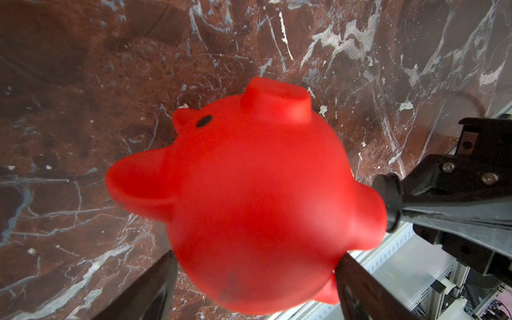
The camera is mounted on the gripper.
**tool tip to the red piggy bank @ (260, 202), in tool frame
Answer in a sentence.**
Move 2 millimeters right, 46 millimeters up and 12 millimeters back.

